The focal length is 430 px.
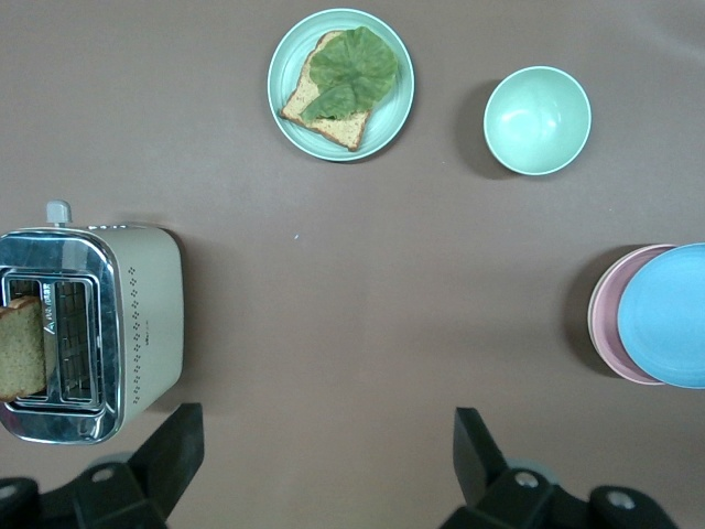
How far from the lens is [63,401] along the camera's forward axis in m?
0.485

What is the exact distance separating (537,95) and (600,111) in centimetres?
9.9

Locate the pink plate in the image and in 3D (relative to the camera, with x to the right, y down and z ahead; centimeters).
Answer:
(604,314), at (33.6, 6.1, 57.4)

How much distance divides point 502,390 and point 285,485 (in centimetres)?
36.8

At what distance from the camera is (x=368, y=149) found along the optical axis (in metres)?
0.590

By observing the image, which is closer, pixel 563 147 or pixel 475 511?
pixel 475 511

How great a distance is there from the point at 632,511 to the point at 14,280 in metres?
0.568

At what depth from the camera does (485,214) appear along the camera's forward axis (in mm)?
606

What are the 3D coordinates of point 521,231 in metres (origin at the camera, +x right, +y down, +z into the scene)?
(0.236, -0.053, 0.607)

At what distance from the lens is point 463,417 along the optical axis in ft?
0.459

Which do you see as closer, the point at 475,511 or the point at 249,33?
the point at 475,511

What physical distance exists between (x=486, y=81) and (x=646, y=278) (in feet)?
1.085

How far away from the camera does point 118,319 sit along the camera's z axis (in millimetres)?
467

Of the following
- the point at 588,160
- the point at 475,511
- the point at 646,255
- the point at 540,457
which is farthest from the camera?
the point at 540,457

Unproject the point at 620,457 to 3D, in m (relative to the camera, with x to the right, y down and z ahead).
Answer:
(0.400, 0.285, 0.639)

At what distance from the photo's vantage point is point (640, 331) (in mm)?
536

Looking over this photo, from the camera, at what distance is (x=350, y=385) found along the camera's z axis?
64.5 cm

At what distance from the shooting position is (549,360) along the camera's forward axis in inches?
24.67
